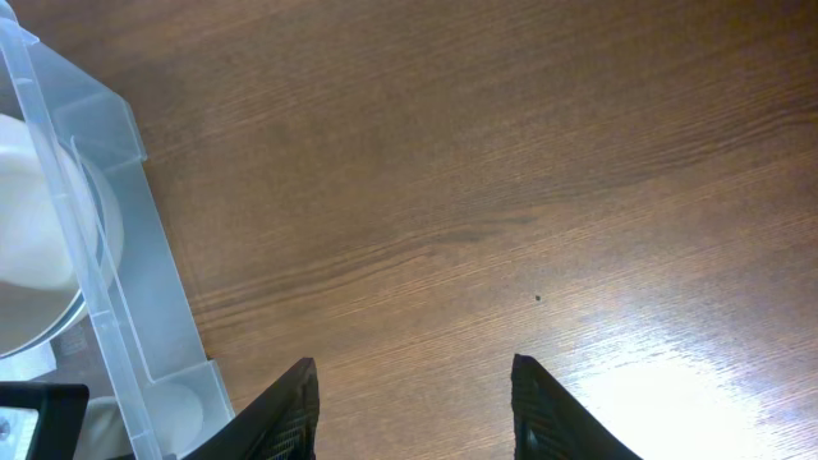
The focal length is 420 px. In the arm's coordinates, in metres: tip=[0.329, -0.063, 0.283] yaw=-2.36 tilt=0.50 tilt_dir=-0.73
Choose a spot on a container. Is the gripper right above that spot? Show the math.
Container: at (129, 352)
Spot straight below the gripper: (416, 287)
Offset right in the image: about -0.188 m
Offset up in the image: about -0.035 m
Image right, in the arm's axes = (cos(yaw), sin(yaw)) = (cos(-2.36), sin(-2.36)) = (-0.710, -0.704)
Image up, in the arm's axes = (-sin(yaw), cos(yaw)) = (0.704, -0.710)
Move = offset right * image right + offset up * image up = -0.188 * (-0.710, -0.704) + (-0.035) * (0.704, -0.710) = (0.109, 0.157) m
Goal = tip + move = (0.329, -0.063) + (0.109, 0.157) = (0.438, 0.094) m
Length of the move = sqrt(0.109^2 + 0.157^2) = 0.191 m
Lined up (within 0.02 m)? 0.191 >= 0.02, so no
